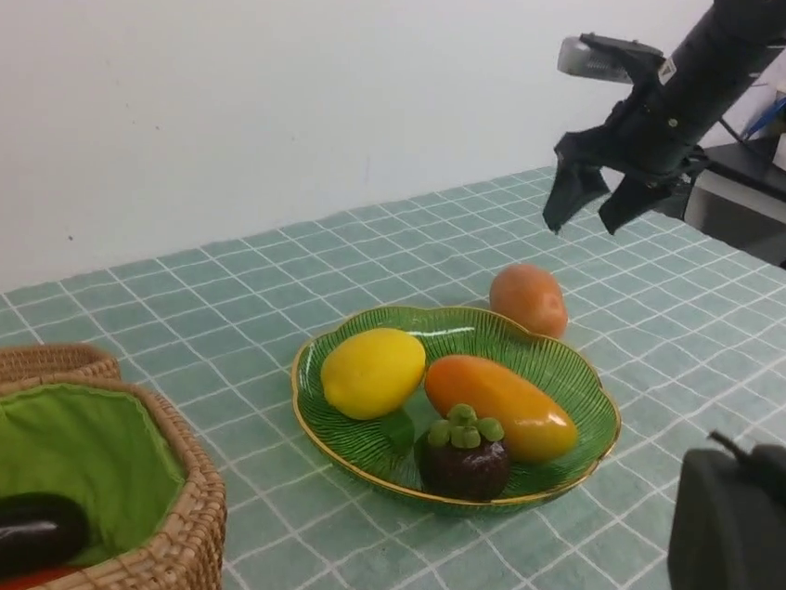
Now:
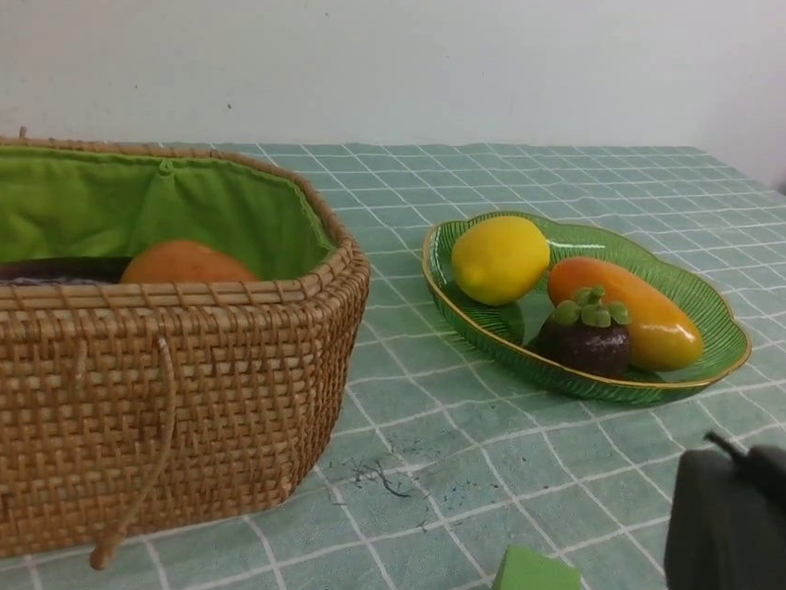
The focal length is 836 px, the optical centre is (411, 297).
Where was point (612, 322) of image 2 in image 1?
[484, 440]
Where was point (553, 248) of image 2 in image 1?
[426, 341]
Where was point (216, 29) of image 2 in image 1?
[40, 170]
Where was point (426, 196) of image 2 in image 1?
[293, 293]
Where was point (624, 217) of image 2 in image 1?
[491, 271]
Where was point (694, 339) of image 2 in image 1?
[566, 424]
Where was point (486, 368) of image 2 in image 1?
[372, 501]
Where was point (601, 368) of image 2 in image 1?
[481, 485]
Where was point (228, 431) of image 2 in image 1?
out of view
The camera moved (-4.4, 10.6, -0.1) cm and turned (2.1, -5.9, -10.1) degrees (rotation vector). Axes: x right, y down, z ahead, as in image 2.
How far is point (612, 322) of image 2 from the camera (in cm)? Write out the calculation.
In image 1: (484, 440)
Lens distortion: small
Without the rotation = (484, 440) rotated by (-2.1, 5.9, 10.1) degrees = (543, 492)
Disparity in y = 492 - 322 = 170 px
Pixels from centre = 492 - 297 = 195 px
Depth = (focal length * move down - pixels from centre * move ahead) / disparity = (836 * 10.6 - 195 * (-0.1)) / 170 = (8861.6 - (-19.5)) / 170 = 8881.1 / 170 = 52.2 cm
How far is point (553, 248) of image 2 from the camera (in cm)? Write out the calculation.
In image 1: (426, 341)
Lens distortion: small
Without the rotation = (426, 341) rotated by (-2.1, 5.9, 10.1) degrees = (502, 382)
Disparity in y = 382 - 248 = 134 px
Pixels from centre = 382 - 297 = 85 px
Depth = (focal length * move down - pixels from centre * move ahead) / disparity = (836 * 10.6 - 85 * (-0.1)) / 134 = (8861.6 - (-8.5)) / 134 = 8870.1 / 134 = 66.2 cm
